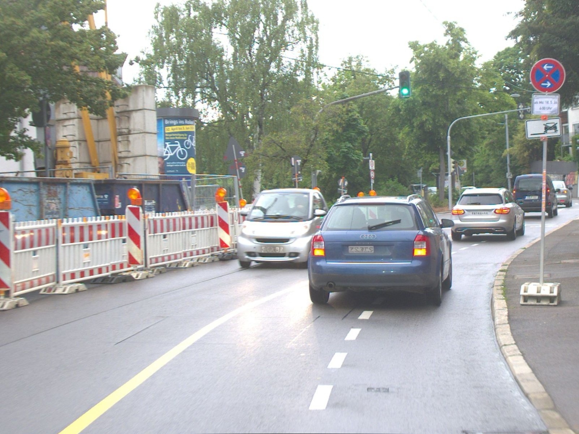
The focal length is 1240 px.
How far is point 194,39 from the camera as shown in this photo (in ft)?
182

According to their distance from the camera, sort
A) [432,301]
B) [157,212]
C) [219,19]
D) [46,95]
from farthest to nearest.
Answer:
[219,19]
[46,95]
[157,212]
[432,301]

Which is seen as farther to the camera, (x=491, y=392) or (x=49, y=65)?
(x=49, y=65)

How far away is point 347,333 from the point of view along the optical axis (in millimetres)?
13119

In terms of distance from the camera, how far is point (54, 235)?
17961mm

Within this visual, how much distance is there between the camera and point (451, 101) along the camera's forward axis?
7806cm

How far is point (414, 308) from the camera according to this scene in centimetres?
1548

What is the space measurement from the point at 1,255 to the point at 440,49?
63502 millimetres

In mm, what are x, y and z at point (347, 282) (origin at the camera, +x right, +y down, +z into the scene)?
(701, 793, 15092)

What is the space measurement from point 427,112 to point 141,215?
57.8m

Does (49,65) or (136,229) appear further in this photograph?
(49,65)

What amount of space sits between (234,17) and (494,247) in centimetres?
2902

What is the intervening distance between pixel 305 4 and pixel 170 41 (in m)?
6.55

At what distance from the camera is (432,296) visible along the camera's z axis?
1572 centimetres

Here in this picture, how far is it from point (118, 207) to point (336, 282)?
6.52 m

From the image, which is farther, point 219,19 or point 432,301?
point 219,19

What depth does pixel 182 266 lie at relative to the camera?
80.6ft

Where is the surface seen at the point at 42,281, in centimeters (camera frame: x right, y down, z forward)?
(-343, 89, 1726)

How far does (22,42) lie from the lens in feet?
79.9

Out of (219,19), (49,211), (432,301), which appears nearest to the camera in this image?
(432,301)

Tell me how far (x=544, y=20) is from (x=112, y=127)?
42.0 ft

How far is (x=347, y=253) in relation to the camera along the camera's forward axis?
15.1 m

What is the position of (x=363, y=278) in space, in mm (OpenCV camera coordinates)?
(897, 740, 15041)
